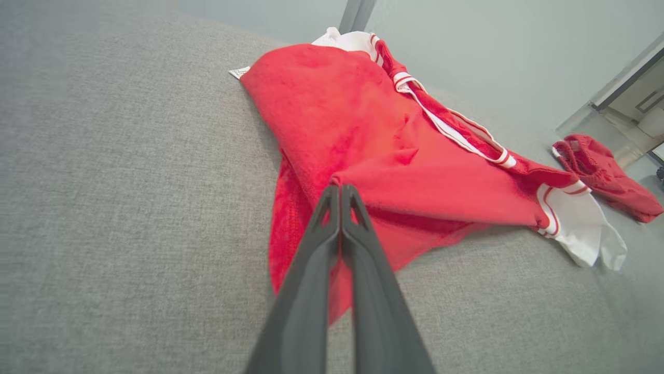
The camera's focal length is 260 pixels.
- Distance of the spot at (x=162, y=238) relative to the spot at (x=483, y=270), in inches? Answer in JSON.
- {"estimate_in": 8.9}
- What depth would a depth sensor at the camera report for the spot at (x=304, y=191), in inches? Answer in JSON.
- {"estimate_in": 6.8}
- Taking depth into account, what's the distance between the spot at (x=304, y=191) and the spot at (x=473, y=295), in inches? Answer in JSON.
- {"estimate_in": 5.8}
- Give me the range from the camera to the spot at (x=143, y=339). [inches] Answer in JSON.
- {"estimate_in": 4.4}
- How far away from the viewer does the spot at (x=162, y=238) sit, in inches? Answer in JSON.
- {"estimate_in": 5.4}
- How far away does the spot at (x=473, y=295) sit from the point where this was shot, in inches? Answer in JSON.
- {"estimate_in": 7.3}
